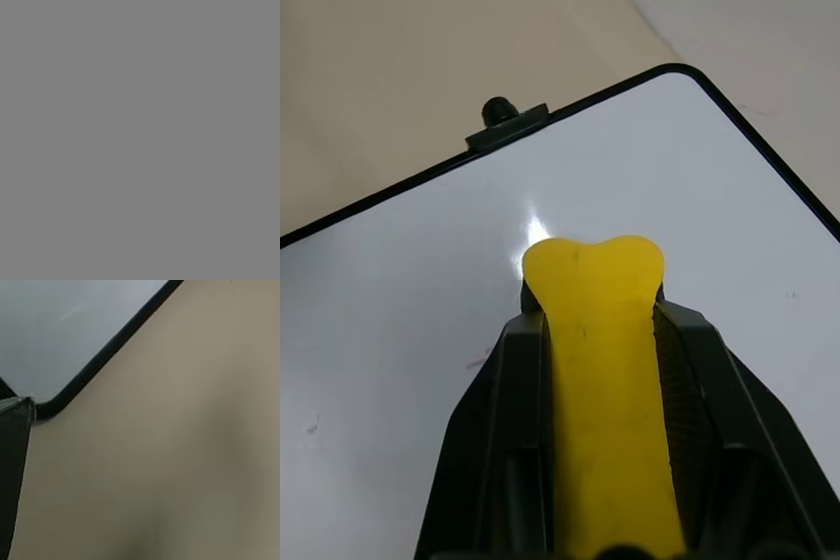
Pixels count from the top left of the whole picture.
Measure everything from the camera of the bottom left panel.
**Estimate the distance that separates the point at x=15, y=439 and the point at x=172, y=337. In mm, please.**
Estimated: 100 mm.

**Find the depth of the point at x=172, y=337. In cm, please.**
18.0 cm.

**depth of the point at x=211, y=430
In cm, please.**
16.6 cm, roughly.

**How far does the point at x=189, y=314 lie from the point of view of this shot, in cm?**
The camera is 18.6 cm from the point at x=189, y=314.

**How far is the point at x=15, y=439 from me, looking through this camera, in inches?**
It's 3.7 in away.

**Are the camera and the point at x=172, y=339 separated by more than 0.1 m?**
Yes

